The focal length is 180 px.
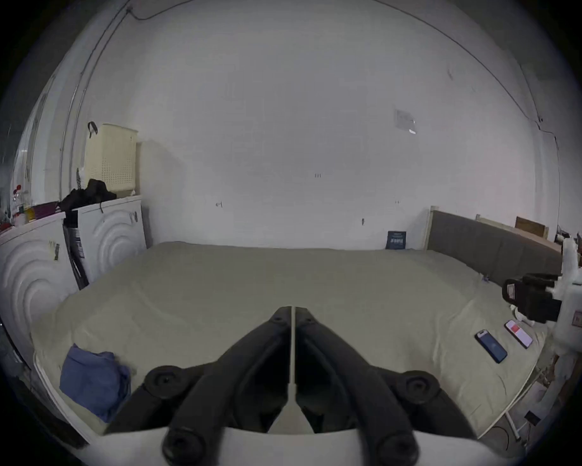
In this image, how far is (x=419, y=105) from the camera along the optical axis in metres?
0.97

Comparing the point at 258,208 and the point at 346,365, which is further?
the point at 258,208

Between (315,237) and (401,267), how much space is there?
22.98 inches

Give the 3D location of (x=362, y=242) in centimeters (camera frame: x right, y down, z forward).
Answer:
(51.5, 7.2, 123.0)

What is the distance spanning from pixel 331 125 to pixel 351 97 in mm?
291

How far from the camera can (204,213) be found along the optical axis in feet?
3.78

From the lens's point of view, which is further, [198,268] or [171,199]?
[171,199]

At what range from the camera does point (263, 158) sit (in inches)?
42.39

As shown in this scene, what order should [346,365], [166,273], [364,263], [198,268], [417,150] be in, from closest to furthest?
[346,365] → [166,273] → [198,268] → [364,263] → [417,150]

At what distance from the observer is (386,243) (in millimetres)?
1239

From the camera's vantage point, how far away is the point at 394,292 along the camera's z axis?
625 millimetres

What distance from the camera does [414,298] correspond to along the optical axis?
568 millimetres

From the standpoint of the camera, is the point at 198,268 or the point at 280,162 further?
the point at 280,162

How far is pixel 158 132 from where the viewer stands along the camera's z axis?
98.0 cm

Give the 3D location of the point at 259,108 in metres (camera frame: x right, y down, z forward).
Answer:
(-0.206, -0.816, 0.987)

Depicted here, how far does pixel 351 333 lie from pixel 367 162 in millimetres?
1069

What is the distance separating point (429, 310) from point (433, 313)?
0.068 feet

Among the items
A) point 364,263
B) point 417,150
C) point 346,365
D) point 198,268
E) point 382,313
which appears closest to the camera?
point 346,365

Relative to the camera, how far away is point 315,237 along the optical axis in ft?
3.97

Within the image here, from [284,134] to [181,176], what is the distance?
762mm

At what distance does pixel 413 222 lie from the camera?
1.21 meters

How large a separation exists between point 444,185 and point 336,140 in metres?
1.04

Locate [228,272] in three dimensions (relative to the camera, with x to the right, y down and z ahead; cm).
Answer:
(-28.5, 17.8, 77.8)
